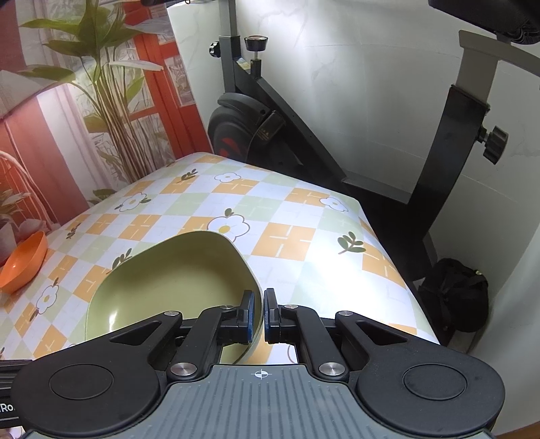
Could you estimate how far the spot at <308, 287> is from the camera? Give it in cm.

21.5 centimeters

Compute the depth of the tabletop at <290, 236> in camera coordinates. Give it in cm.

27.1 centimeters

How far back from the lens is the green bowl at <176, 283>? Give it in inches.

7.6 inches

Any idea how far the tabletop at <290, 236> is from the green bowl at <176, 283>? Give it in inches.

5.2 inches

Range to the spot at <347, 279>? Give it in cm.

21.4 centimeters

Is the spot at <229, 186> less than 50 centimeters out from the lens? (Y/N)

Y

